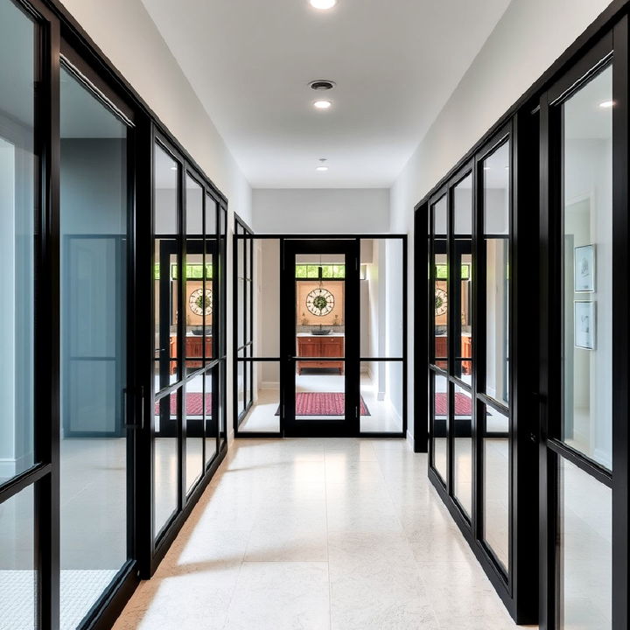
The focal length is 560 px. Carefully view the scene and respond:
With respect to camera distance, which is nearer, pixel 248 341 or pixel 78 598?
pixel 78 598

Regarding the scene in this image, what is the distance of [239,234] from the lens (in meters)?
5.79

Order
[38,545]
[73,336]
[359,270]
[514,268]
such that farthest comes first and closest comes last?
1. [359,270]
2. [514,268]
3. [73,336]
4. [38,545]

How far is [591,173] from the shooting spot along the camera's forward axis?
69.9 inches

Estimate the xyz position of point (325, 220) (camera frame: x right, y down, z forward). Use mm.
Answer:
(122, -1155, 6855)

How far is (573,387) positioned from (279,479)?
9.29ft

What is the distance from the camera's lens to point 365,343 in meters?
5.63

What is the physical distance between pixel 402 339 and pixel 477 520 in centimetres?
275

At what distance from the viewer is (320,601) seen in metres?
2.50

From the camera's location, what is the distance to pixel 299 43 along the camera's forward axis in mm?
2986

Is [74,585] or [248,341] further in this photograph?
[248,341]

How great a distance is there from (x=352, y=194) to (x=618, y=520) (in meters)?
5.72

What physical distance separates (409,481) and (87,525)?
267cm

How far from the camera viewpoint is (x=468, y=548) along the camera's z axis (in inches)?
121

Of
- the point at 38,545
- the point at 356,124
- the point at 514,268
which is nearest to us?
the point at 38,545

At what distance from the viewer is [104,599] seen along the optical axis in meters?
2.27

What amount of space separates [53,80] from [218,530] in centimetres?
255

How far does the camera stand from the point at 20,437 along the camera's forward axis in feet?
5.16

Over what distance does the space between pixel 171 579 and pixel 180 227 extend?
187 centimetres

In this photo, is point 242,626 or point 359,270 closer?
point 242,626

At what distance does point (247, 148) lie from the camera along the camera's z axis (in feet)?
16.7

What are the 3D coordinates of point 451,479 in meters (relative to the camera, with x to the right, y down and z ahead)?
(0.87, 1.05, 3.62)

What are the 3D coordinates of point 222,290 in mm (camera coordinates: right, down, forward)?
(-782, -204, 4770)
